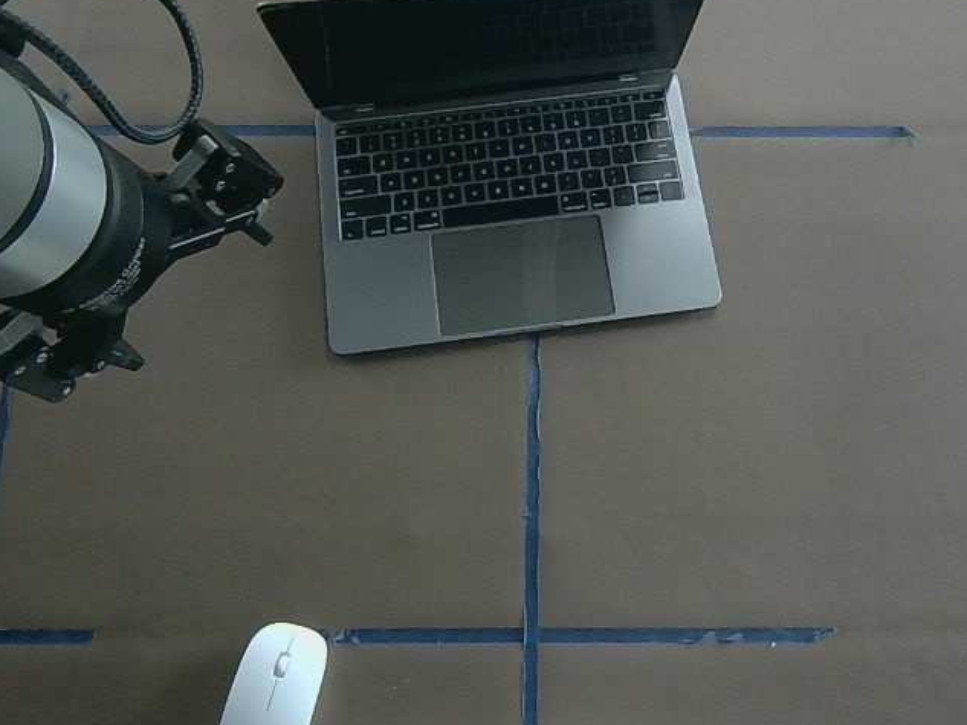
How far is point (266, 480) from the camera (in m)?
0.793
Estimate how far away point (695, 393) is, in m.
0.821
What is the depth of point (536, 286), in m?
0.838
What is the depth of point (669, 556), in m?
0.778
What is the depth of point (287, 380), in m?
0.822
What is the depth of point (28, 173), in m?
0.346
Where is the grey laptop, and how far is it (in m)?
(413, 95), 0.895 m
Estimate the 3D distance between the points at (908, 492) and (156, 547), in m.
0.553
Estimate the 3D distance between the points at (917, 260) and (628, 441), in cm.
27.8
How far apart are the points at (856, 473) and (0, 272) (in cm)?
61.7
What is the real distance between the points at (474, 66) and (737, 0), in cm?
24.1
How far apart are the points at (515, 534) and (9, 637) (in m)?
0.364
